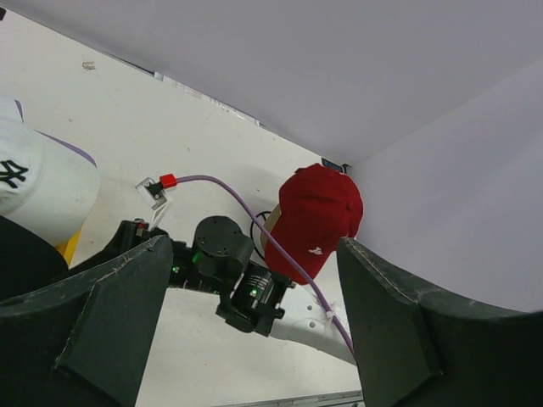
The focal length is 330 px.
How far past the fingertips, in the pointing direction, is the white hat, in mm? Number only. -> 248
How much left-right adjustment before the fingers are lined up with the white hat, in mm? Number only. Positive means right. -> -307
